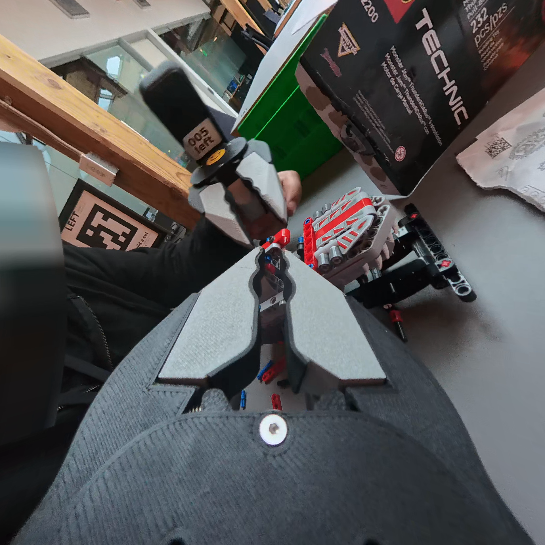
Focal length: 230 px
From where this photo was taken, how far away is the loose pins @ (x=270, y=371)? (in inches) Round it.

9 in.

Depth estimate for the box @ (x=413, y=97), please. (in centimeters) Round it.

17 cm.

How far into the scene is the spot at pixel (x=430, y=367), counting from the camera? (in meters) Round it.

0.14 m.

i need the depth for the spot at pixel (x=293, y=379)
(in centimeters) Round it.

8 cm.

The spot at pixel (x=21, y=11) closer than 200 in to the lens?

Yep.

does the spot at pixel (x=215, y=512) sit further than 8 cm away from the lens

Nope.

